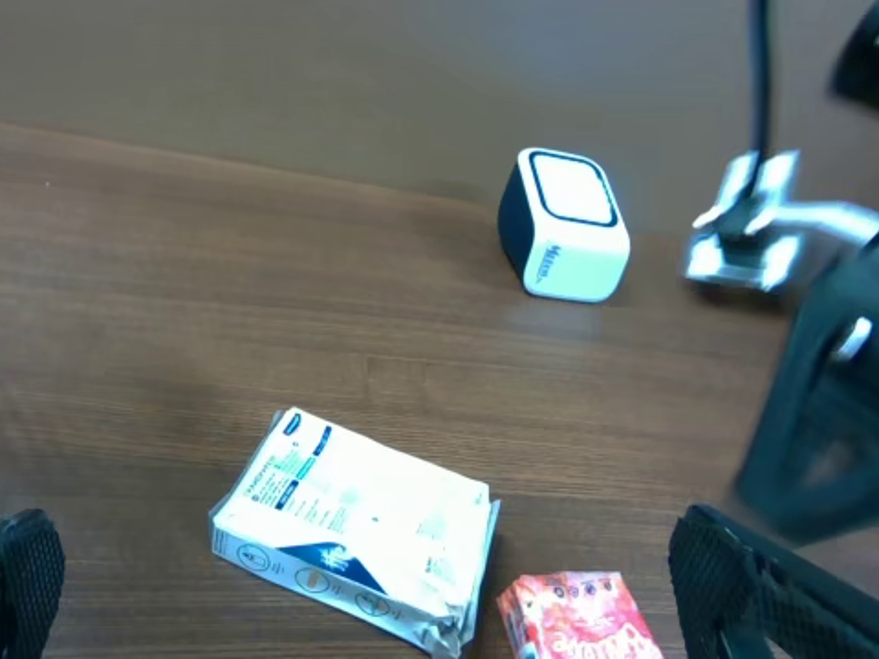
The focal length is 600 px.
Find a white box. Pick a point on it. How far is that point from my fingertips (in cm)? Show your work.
Where the fingertips would meet: pixel (363, 541), depth: about 9.5 cm
White box: pixel (358, 524), depth: about 25.6 cm
Forward = object depth - fingertip depth = 25.6 - 9.5 = 16.1 cm
Right of the fingertips: about -0.4 cm
Down from the fingertips: about 5.0 cm
Distance = sqrt(forward^2 + right^2 + down^2) = sqrt(16.1^2 + (-0.4)^2 + 5.0^2) = 16.9 cm
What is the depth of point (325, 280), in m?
0.454
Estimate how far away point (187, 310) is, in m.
0.390
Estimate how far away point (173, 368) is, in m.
0.345
